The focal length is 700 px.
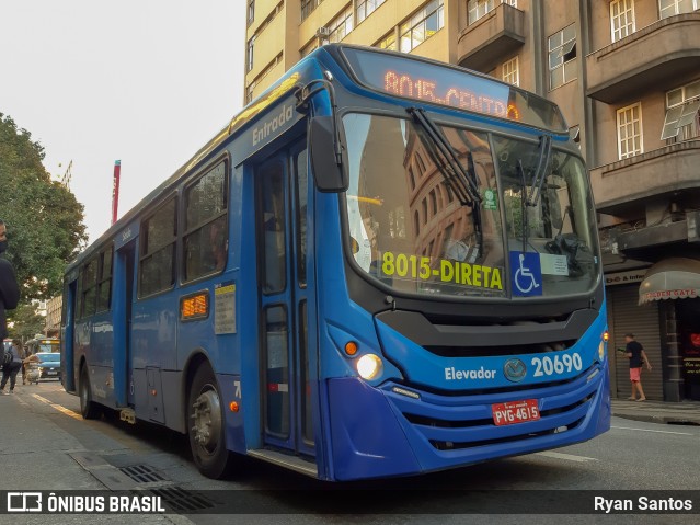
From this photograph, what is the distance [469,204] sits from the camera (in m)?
4.93

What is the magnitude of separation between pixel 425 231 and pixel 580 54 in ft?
55.4

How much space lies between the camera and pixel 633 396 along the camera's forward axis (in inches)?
689

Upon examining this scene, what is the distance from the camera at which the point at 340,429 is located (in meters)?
4.32

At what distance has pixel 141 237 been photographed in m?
8.68

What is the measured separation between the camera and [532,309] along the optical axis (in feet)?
16.5

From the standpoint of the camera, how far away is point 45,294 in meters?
31.0

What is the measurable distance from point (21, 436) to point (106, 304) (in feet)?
7.17

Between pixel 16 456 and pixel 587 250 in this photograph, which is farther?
pixel 16 456

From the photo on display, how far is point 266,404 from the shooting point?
213 inches

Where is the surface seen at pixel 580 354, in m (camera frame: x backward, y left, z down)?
(-5.22, -1.72, 0.69)

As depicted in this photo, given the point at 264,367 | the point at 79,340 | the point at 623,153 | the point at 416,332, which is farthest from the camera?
the point at 623,153

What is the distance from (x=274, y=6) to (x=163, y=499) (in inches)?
1505

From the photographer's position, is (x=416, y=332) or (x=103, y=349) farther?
(x=103, y=349)

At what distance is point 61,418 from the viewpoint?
40.4 feet

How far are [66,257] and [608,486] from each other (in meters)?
31.5

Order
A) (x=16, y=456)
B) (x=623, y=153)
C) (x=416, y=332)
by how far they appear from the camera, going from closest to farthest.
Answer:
(x=416, y=332) → (x=16, y=456) → (x=623, y=153)

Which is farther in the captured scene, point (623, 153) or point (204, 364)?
point (623, 153)

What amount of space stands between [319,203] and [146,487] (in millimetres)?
2964

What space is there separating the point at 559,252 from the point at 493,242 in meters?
0.74

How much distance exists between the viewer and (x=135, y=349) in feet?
28.4

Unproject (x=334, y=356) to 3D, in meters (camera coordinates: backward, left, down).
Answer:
(-4.41, 0.10, 0.60)

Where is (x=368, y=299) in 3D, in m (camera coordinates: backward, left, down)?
(-4.46, -0.12, 0.24)
